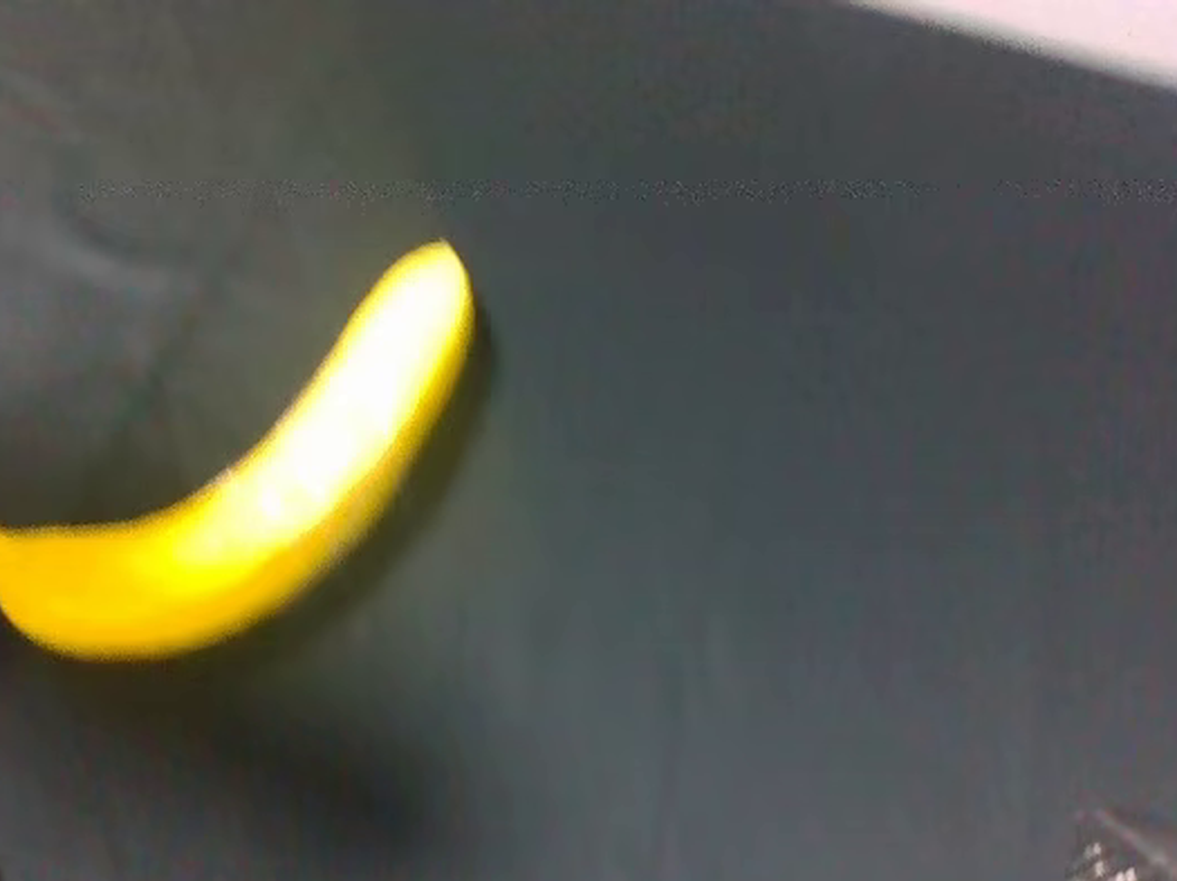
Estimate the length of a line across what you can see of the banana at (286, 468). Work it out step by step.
Real size ~ 17.3 cm
Edge pixels: (20, 633), (468, 356)
Size in pixels = sqrt((468 - 20)**2 + (633 - 356)**2) = 527 px
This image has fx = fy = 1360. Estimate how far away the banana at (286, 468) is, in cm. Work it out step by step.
Distance = focal length * real size / size in pixels = 1360 * 17.3 / 527 = 44.6 cm
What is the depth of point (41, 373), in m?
0.467
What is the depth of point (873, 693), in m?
0.427
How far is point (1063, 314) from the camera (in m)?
0.503
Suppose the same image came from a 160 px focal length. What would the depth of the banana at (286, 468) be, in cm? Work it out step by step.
Distance = focal length * real size / size in pixels = 160 * 17.3 / 527 = 5.3 cm
